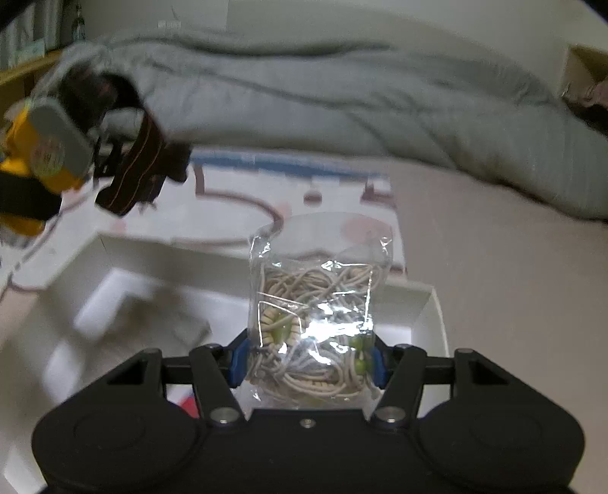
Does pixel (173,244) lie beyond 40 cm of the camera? no
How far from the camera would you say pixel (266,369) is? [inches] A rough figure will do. 5
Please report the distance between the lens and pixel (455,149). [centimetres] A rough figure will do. 51
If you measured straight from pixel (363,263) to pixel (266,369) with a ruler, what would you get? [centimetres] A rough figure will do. 7
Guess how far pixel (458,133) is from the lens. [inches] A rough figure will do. 19
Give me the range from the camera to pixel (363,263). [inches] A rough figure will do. 6
